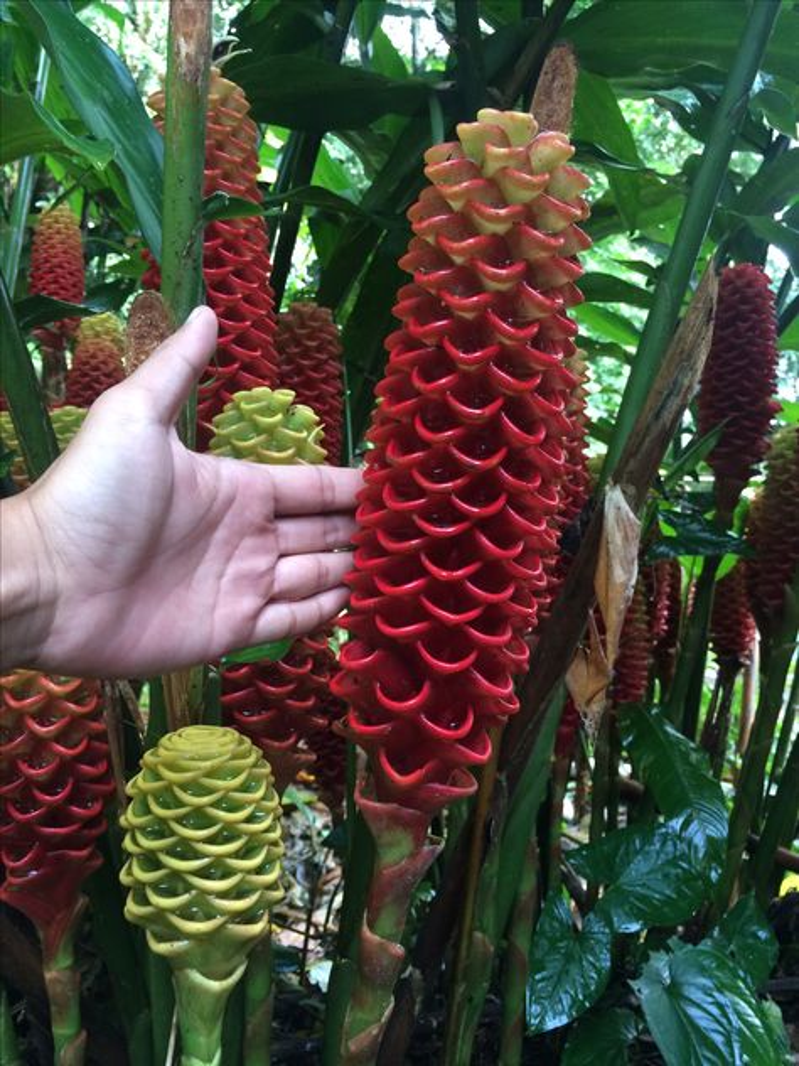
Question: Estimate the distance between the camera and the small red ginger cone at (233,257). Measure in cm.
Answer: Around 99cm.

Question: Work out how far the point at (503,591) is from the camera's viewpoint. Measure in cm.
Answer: Around 83cm.

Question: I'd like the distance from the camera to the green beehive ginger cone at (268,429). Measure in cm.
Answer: Around 92cm.

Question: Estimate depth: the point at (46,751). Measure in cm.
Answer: Around 94cm.

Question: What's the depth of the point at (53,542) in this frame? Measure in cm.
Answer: Around 89cm.

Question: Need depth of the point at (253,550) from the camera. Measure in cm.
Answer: Around 101cm.

